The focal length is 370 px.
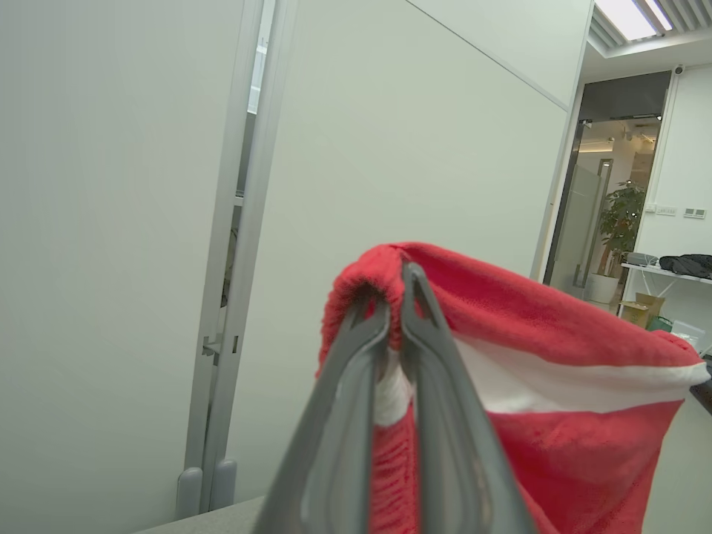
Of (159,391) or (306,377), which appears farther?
(306,377)

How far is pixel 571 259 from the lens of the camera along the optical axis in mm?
3800

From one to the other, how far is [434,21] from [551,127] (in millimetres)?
564

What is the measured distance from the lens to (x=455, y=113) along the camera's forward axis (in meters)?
0.897

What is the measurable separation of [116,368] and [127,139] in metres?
0.369

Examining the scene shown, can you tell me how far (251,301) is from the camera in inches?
28.28

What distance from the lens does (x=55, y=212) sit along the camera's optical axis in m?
0.537

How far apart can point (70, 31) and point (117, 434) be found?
24.63 inches

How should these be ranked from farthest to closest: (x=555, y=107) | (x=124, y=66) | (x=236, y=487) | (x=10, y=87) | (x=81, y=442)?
(x=555, y=107) → (x=236, y=487) → (x=81, y=442) → (x=124, y=66) → (x=10, y=87)

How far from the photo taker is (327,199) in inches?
29.90

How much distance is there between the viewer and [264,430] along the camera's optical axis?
789 millimetres

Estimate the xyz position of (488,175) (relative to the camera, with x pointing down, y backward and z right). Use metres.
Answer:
(-0.262, -1.005, 0.379)

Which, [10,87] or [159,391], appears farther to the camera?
[159,391]

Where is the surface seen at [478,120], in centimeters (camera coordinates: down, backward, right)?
(-39.5, -94.2, 32.8)

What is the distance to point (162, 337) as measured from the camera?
0.649 meters

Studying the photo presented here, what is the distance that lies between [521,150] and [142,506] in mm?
1255

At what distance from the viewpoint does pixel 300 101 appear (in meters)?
0.688

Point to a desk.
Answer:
(694, 278)
